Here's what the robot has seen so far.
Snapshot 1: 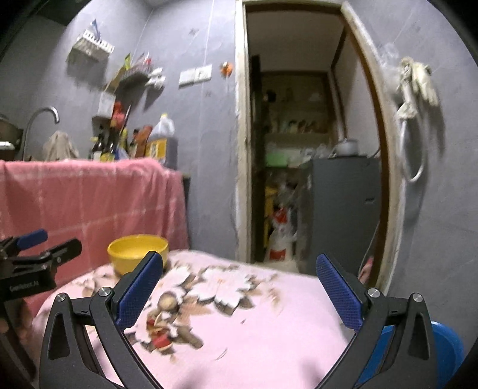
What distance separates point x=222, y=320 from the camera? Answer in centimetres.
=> 22
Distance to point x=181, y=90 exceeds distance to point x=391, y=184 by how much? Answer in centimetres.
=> 15
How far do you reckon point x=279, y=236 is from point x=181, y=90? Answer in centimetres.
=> 136
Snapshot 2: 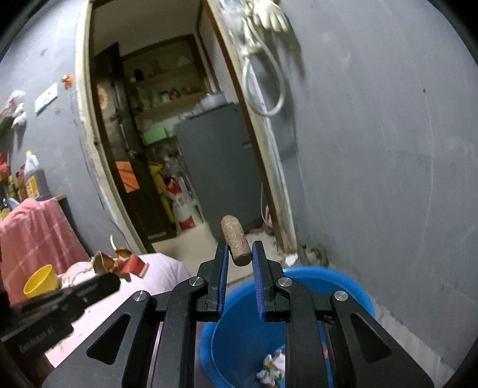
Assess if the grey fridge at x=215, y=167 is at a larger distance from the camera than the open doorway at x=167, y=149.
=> nope
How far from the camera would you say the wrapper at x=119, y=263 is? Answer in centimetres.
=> 13
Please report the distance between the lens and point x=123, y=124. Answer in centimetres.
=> 124
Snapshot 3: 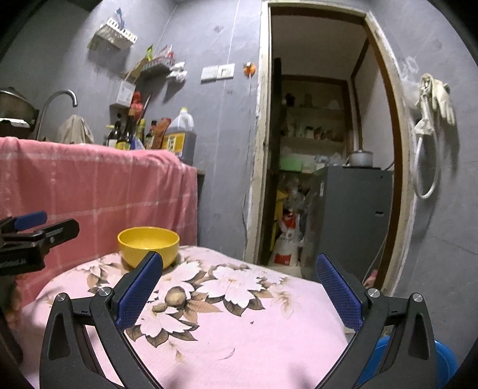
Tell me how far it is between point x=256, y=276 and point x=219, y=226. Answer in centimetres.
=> 47
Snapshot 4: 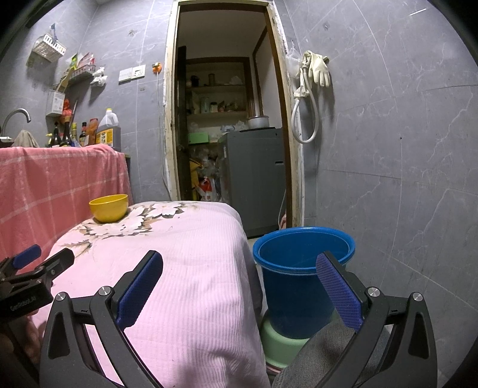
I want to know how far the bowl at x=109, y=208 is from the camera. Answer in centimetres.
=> 43
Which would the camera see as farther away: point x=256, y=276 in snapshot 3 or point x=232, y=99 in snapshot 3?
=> point x=232, y=99 in snapshot 3
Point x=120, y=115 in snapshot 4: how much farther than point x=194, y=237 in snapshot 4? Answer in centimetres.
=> 47
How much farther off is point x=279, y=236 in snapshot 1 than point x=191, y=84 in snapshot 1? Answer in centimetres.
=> 83
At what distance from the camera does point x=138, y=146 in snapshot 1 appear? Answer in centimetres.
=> 67
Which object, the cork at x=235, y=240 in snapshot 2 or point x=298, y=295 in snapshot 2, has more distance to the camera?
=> cork at x=235, y=240 in snapshot 2
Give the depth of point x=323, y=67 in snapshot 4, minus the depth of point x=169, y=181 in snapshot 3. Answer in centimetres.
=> 14
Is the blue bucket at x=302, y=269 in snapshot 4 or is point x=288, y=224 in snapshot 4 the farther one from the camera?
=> point x=288, y=224 in snapshot 4
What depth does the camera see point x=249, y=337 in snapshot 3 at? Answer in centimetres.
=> 18
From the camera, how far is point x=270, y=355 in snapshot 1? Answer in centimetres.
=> 15
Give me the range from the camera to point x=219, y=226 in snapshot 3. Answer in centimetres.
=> 77
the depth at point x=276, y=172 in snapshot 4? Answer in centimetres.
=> 139
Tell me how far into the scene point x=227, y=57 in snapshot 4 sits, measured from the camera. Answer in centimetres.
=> 189
